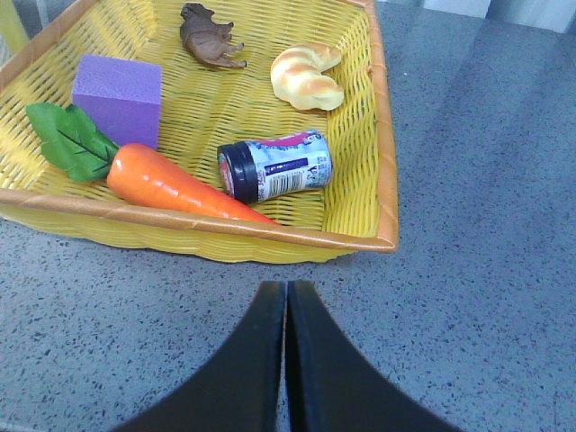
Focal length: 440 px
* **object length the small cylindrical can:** 83 mm.
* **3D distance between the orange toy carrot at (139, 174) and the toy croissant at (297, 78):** 193 mm.
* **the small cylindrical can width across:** 42 mm.
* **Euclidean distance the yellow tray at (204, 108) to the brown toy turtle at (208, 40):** 88 mm.
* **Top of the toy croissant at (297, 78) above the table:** 46 mm.
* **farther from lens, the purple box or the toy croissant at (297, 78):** The toy croissant.
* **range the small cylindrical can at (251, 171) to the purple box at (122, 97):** 109 mm.
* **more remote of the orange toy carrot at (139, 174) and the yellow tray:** The yellow tray.
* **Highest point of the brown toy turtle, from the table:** 40 mm.
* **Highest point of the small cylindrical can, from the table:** 58 mm.
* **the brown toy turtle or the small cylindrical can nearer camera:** The small cylindrical can.
